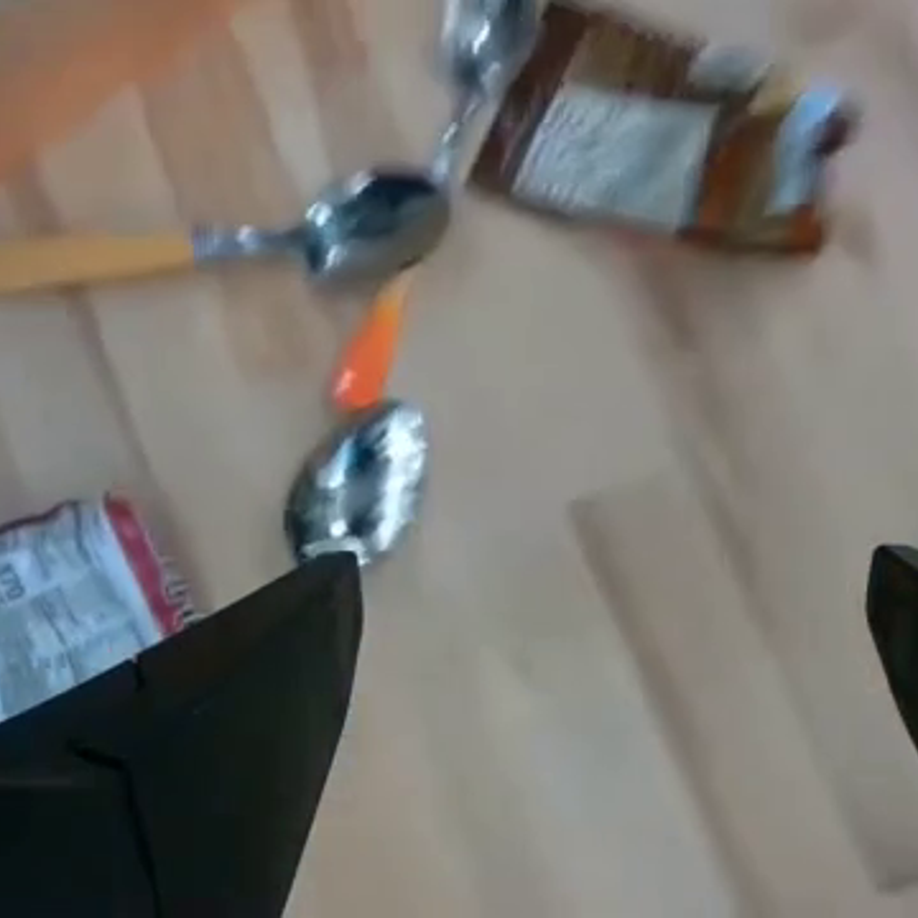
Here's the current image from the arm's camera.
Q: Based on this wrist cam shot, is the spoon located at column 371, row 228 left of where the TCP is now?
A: Yes.
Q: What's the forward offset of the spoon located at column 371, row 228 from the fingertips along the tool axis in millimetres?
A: Approx. 187 millimeters.
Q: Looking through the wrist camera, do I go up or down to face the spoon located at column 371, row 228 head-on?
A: That's a move up.
